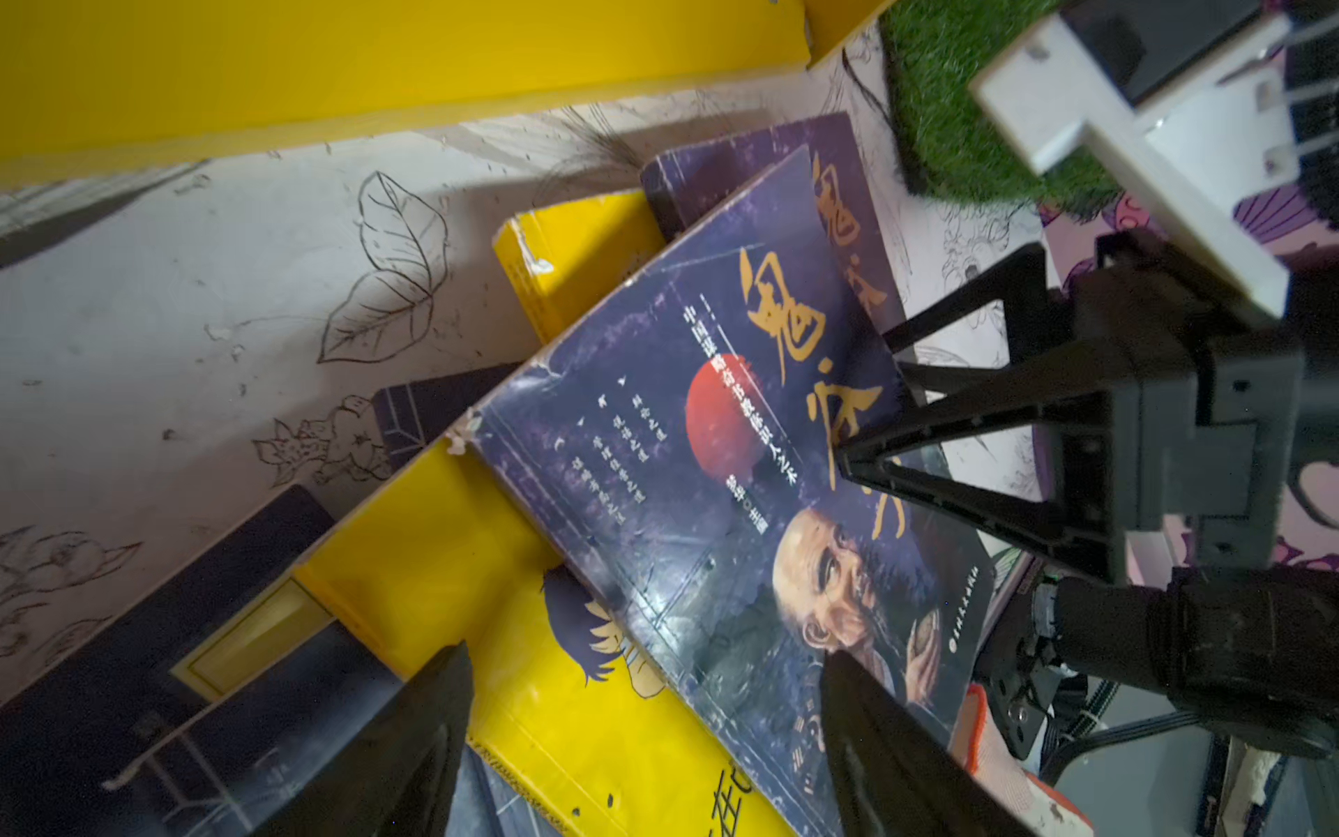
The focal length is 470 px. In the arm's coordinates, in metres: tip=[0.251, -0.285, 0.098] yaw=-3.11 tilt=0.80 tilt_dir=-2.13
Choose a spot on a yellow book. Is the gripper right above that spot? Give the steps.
Yellow book: at (434, 568)
Going straight down, the gripper lands at: (553, 624)
Gap right in the image ≈ -0.033 m
Gap up in the image ≈ 0.018 m
Image right, in the arm's axes = (cos(yaw), sin(yaw)) = (cos(-3.11), sin(-3.11)) = (-1.000, -0.032)
Image up, in the arm's axes = (-sin(yaw), cos(yaw)) = (0.032, -1.000)
Move = gap right × image right + gap up × image up = -0.033 × (-1.000, -0.032) + 0.018 × (0.032, -1.000) = (0.034, -0.017) m
Target = tip + move = (0.251, -0.285) + (0.034, -0.017) = (0.285, -0.302) m
Length of the move = √(0.034² + (-0.017)²) = 0.038 m
Lined up (within 0.02 m)? 0.038 ≥ 0.02, so no
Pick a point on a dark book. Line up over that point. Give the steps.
Dark book: at (657, 434)
Going straight down, the gripper lands at: (553, 624)
Gap right in the image ≈ 0.022 m
Gap up in the image ≈ 0.050 m
Image right, in the arm's axes = (cos(yaw), sin(yaw)) = (cos(-3.11), sin(-3.11)) = (-1.000, -0.032)
Image up, in the arm's axes = (-sin(yaw), cos(yaw)) = (0.032, -1.000)
Move = gap right × image right + gap up × image up = 0.022 × (-1.000, -0.032) + 0.050 × (0.032, -1.000) = (-0.020, -0.051) m
Target = tip + move = (0.251, -0.285) + (-0.020, -0.051) = (0.231, -0.336) m
Length of the move = √((-0.020)² + (-0.051)²) = 0.055 m
Lined up before the move (within 0.02 m)? 0.055 ≥ 0.02, so no
